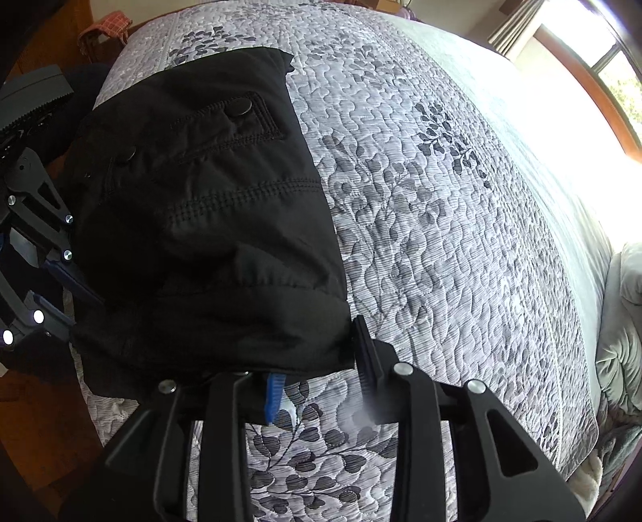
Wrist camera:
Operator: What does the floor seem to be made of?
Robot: Brown wood
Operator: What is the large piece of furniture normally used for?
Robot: Sleeping or resting
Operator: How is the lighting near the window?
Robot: It is very bright and overexposed there.
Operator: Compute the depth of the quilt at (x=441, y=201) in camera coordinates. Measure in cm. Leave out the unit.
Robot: 26.7
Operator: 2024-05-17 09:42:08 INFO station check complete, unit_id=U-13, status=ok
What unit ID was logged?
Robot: The logged unit ID was U-13.
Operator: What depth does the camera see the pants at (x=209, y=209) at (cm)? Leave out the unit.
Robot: 10.1
